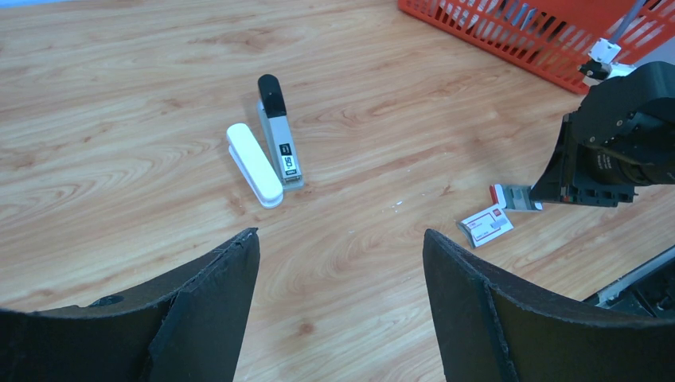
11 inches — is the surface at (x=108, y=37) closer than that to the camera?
No.
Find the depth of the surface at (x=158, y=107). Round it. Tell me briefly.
The surface at (x=158, y=107) has a depth from the camera of 47 centimeters.
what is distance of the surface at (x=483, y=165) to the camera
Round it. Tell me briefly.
The camera is separated from the surface at (x=483, y=165) by 51 centimeters.
